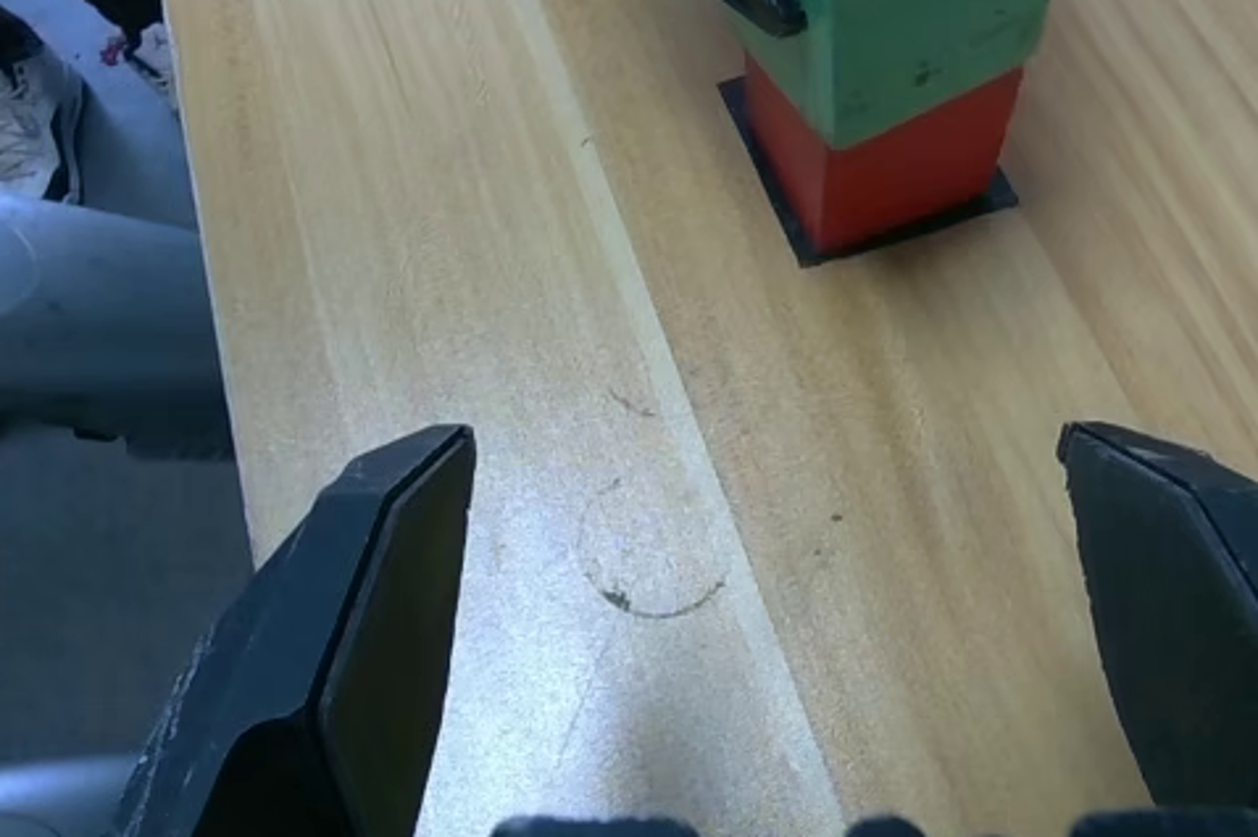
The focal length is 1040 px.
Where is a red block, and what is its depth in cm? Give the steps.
Pixel: (869, 188)
Edges: (766, 155), (995, 164)
Size in the image = sqrt((995 - 766)^2 + (164 - 155)^2) = 229 px
True size: about 4.6 cm
Depth = focal length * true size / size in the image = 1040 * 4.6 / 229 = 20.9 cm
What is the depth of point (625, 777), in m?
0.178
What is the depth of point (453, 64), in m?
0.242
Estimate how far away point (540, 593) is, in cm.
19.3
